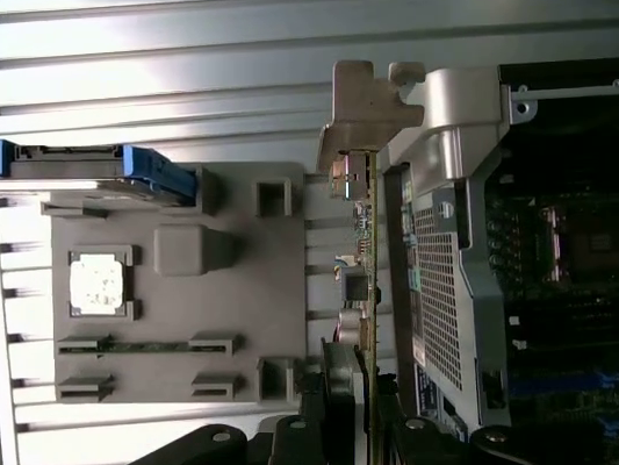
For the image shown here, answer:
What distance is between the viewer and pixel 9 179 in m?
0.252

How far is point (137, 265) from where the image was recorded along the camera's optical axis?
397mm

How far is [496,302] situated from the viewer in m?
0.231

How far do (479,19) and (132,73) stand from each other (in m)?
0.309

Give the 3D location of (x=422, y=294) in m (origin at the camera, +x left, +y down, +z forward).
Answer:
(-0.085, 0.047, 0.342)

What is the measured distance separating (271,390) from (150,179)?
0.198m

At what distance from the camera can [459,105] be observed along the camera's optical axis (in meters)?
0.235

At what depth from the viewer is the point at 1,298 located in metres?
0.406

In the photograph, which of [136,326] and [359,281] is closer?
[359,281]

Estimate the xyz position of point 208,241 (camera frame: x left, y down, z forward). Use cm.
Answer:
(5.9, 0.5, 26.9)

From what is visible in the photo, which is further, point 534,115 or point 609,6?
point 609,6

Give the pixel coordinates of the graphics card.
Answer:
(361, 259)

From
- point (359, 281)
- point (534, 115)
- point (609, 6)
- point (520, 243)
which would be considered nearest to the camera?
point (359, 281)

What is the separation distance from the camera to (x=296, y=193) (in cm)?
39.9

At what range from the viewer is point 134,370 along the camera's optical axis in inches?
15.51

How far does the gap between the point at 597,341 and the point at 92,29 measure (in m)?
0.515

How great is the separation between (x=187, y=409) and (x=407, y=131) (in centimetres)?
29.9

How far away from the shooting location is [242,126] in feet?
1.337
